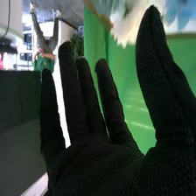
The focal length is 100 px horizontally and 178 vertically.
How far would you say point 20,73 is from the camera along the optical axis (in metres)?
0.450

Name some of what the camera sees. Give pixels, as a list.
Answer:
- blurred cream flower [129,22]

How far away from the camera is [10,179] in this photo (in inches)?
15.62

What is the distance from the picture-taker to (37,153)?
491 mm
